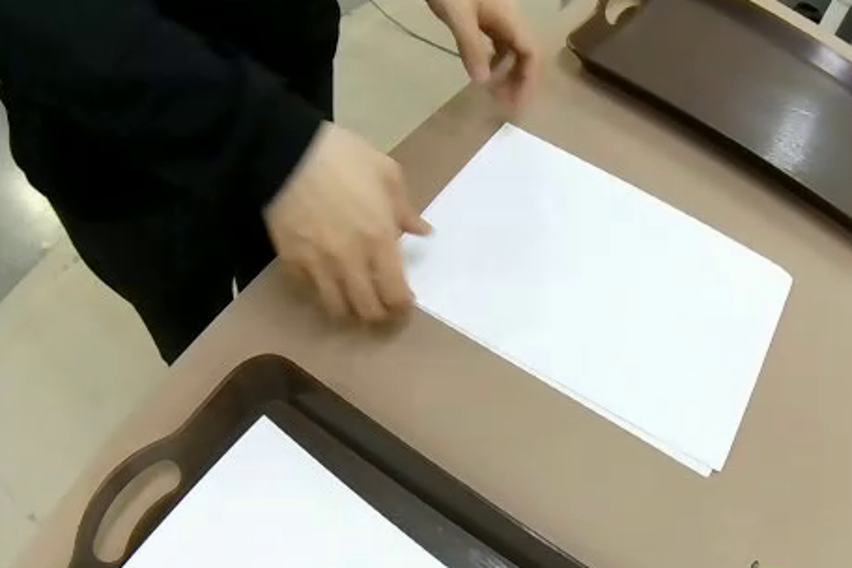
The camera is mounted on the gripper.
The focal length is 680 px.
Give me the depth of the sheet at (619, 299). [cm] 52.7
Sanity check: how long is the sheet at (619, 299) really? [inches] 11.8
